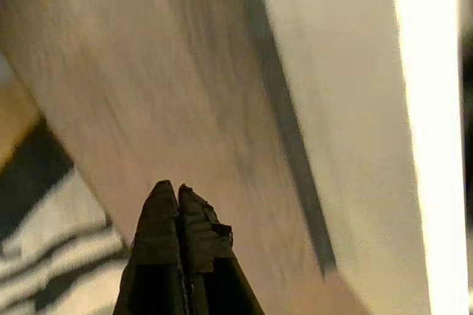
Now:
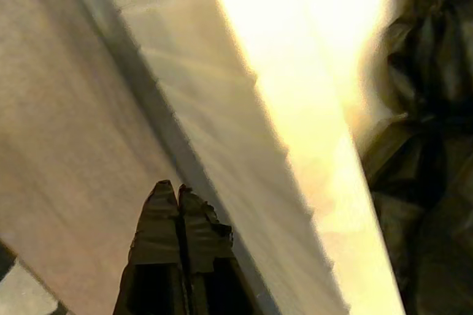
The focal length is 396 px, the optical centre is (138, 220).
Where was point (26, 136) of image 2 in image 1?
[102, 46]
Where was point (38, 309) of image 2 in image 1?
[87, 217]
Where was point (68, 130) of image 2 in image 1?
[142, 46]
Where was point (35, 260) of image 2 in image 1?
[92, 170]
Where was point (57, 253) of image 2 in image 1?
[113, 167]
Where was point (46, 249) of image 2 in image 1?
[104, 161]
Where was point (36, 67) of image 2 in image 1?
out of view
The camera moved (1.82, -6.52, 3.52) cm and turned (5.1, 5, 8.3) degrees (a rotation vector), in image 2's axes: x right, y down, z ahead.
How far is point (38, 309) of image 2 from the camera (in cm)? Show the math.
Match in image 1: (87, 217)
Lens distortion: small
With the camera's turn undone = (87, 217) rotated by (-5.1, -5, -8.3) degrees = (54, 263)
Shift in y = 263 - 309 = -46 px
Pixels from centre = 263 - 220 = 43 px
Depth = (focal length * move down - pixels from centre * move ahead) / shift = (396 * (-6.52) - 43 * 3.52) / (-46) = (-2581.92 - 151.36) / (-46) = -2733.28 / (-46) = 59.4 cm
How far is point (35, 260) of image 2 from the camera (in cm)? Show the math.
Match in image 1: (92, 170)
Lens distortion: small
With the camera's turn undone = (92, 170) rotated by (-5.1, -5, -8.3) degrees = (53, 215)
Shift in y = 215 - 260 = -45 px
Pixels from centre = 215 - 220 = -5 px
Depth = (focal length * move down - pixels from centre * move ahead) / shift = (396 * (-6.52) - (-5) * 3.52) / (-45) = (-2581.92 - (-17.6)) / (-45) = -2564.32 / (-45) = 57.0 cm
